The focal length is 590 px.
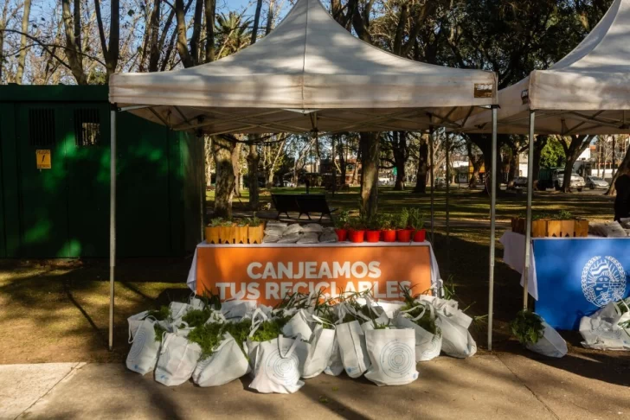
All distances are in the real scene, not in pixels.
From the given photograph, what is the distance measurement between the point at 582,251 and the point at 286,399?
3.65 m

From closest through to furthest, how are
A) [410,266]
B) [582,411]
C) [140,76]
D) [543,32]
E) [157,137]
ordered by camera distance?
[582,411]
[140,76]
[410,266]
[157,137]
[543,32]

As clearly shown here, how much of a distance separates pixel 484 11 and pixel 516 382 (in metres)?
22.2

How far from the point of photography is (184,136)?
406 inches

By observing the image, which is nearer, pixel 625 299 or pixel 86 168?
pixel 625 299

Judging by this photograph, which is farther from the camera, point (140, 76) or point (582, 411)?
point (140, 76)

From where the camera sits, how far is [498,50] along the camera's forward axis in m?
28.6

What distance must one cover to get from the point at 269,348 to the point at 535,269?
3.06 meters

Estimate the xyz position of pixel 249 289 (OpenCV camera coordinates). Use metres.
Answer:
(-0.70, 0.86, 6.30)

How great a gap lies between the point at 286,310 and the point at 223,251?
1203mm

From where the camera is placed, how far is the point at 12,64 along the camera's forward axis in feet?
94.4

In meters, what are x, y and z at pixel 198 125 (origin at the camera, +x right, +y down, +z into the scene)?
(-1.43, -1.03, 7.21)

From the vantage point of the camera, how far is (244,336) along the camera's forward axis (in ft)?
15.9

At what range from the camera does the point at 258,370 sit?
4684 mm

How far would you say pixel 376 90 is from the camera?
529 cm

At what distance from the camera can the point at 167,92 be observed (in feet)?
17.2

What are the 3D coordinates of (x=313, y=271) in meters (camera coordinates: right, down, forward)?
(-0.01, 0.66, 6.30)

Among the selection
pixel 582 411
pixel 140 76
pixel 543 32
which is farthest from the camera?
pixel 543 32

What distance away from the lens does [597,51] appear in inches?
254

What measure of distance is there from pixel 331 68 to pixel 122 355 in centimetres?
335

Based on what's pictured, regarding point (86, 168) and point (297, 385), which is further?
point (86, 168)

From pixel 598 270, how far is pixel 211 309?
4039 millimetres

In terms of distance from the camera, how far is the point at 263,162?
5691 cm
